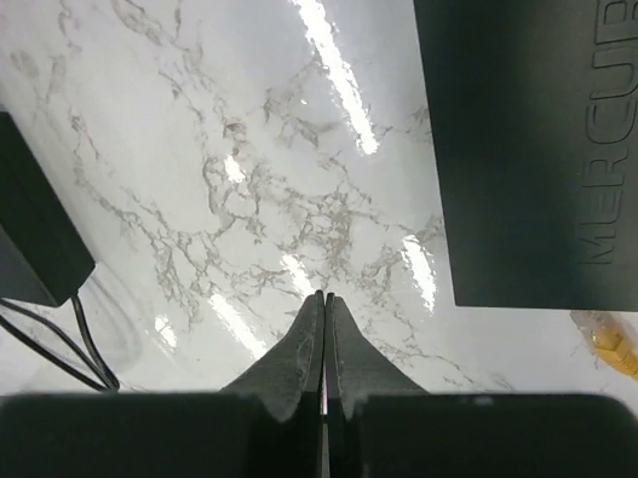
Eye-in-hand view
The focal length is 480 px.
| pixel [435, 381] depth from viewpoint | 28 cm |
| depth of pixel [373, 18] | 15 cm |
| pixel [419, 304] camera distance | 24 cm |
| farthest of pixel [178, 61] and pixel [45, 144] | pixel [45, 144] |
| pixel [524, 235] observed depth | 16 cm |
